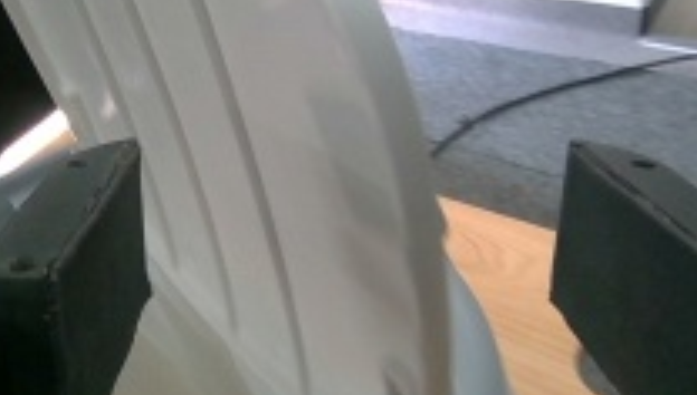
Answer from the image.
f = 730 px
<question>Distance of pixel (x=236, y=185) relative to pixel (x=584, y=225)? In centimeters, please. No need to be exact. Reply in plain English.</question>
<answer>The real-world distance between pixel (x=584, y=225) and pixel (x=236, y=185) is approximately 8 cm.</answer>
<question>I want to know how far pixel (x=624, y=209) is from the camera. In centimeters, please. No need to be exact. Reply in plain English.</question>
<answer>The estimated depth of pixel (x=624, y=209) from the camera is 9 cm.</answer>
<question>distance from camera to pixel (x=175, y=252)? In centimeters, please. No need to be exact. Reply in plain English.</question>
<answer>From the lens, pixel (x=175, y=252) is about 21 cm away.</answer>
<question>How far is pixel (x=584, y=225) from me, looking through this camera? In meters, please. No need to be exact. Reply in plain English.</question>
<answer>Pixel (x=584, y=225) lies at roughly 0.10 m from the camera.</answer>
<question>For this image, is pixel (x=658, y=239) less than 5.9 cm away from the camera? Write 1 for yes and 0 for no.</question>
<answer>0</answer>
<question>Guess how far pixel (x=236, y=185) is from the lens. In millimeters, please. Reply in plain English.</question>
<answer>The z-distance from the camera to pixel (x=236, y=185) is 156 mm.</answer>
